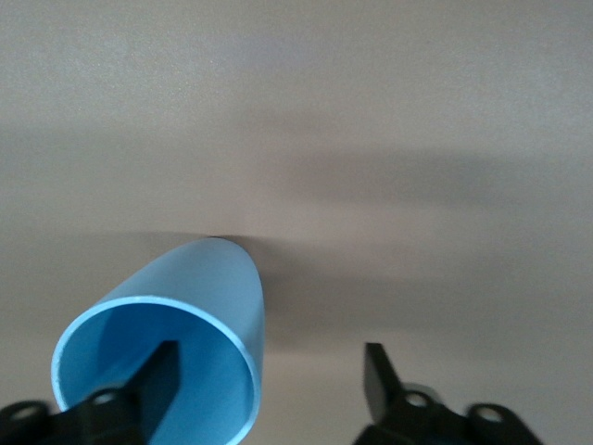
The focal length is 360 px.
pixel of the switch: No switch in view
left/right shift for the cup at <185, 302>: Left 2.9 cm
